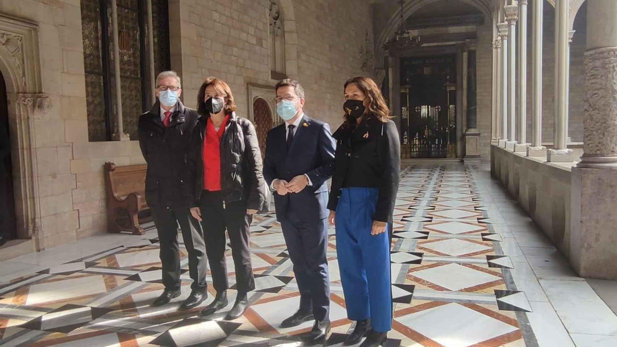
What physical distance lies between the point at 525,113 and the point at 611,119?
4.53m

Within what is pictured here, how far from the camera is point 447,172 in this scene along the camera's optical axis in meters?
12.5

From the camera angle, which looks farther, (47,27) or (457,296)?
(47,27)

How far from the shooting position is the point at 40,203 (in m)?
4.77

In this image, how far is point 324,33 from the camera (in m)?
12.6

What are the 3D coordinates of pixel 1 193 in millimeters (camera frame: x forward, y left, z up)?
(4707, 3044, -195)

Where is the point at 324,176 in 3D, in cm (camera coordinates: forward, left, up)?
(247, -9, -2)

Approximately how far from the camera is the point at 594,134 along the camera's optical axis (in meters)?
3.46

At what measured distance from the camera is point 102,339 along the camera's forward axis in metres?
2.58

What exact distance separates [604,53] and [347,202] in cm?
247

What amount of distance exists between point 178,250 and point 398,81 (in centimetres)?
1637

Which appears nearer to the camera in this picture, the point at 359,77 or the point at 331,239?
the point at 359,77

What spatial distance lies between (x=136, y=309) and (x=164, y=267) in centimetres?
30

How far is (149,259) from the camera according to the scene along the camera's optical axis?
4.30m

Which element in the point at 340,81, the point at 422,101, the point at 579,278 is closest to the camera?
the point at 579,278

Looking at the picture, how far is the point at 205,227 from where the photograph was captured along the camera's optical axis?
112 inches

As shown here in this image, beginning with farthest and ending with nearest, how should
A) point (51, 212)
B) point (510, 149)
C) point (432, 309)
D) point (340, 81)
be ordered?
point (340, 81)
point (510, 149)
point (51, 212)
point (432, 309)

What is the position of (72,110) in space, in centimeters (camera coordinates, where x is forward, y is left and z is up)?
(518, 257, 68)

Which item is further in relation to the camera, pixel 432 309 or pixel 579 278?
pixel 579 278

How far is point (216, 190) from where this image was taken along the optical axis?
2.76m

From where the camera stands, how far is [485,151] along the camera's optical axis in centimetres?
1752

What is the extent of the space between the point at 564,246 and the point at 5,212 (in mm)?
5229

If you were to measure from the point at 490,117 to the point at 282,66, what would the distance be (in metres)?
9.97
